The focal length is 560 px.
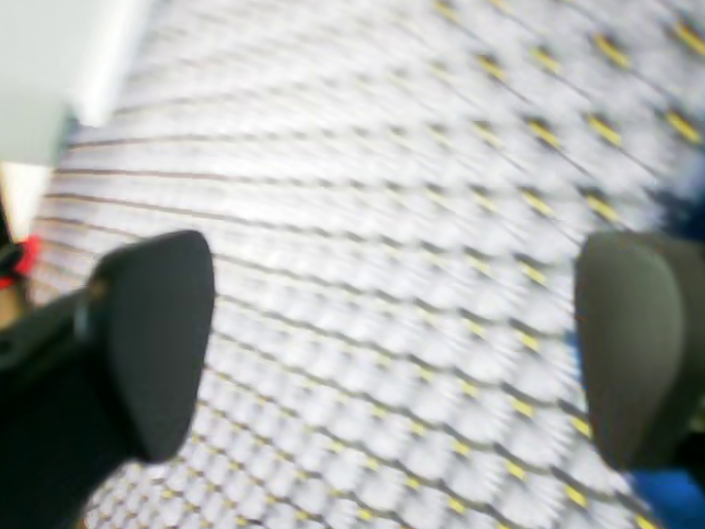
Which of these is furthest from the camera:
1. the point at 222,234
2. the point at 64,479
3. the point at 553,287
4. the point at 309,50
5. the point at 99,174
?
the point at 99,174

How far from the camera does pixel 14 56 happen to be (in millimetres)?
609

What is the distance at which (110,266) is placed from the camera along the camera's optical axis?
80 mm

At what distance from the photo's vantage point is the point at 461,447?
9.46 inches

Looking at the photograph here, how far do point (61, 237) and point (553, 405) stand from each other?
652 mm

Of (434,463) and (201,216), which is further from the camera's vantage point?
(201,216)

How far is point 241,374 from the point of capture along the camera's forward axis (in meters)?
0.376

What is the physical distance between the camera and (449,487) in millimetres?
244

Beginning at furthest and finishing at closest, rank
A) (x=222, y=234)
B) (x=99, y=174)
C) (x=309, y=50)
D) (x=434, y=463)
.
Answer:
(x=99, y=174)
(x=222, y=234)
(x=309, y=50)
(x=434, y=463)

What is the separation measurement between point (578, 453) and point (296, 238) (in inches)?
7.84

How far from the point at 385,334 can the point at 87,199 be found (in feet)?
1.540

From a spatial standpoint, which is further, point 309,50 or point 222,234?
point 222,234

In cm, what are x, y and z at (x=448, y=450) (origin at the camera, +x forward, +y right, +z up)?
(24.6, 4.4, -8.4)

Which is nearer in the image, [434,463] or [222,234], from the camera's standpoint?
[434,463]

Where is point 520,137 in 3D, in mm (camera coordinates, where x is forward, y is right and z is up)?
(225, 68, 51)

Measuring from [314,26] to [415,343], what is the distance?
19.3 centimetres

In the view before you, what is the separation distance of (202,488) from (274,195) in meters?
0.220

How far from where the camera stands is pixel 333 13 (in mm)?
319

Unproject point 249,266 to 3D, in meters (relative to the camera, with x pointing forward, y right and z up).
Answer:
(0.373, -0.066, -0.002)

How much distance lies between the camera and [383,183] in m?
0.285

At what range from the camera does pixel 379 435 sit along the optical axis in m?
0.278

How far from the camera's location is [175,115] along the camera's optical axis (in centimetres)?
46.5

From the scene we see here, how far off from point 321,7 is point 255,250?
0.148 metres
